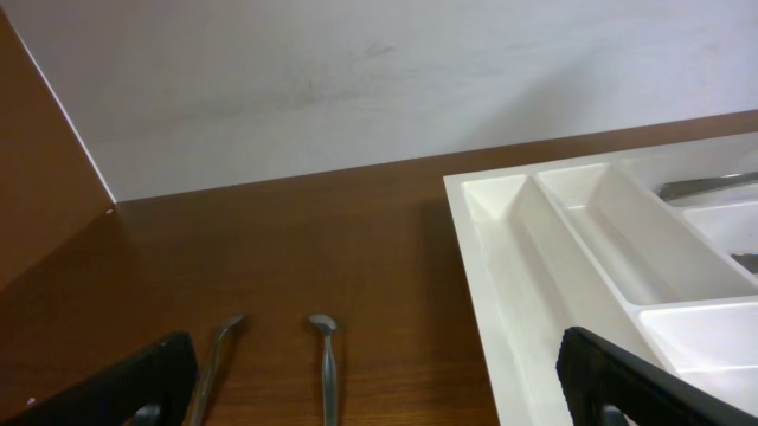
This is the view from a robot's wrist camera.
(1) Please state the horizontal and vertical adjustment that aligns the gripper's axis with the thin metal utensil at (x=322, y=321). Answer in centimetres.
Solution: left 4.9 cm / down 15.8 cm
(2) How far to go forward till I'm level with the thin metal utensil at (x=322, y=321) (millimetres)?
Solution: 187 mm
